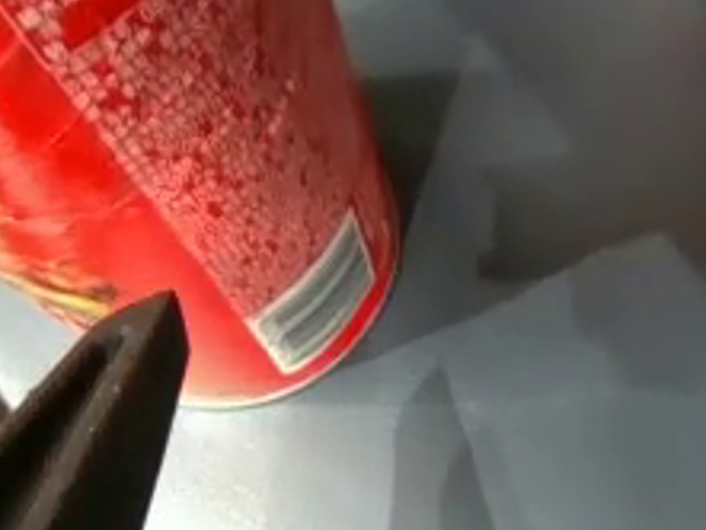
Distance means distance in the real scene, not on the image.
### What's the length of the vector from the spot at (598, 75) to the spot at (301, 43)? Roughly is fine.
approx 4 in

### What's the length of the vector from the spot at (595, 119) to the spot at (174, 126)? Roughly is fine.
approx 5 in

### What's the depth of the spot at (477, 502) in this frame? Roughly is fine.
Depth: 8 in.

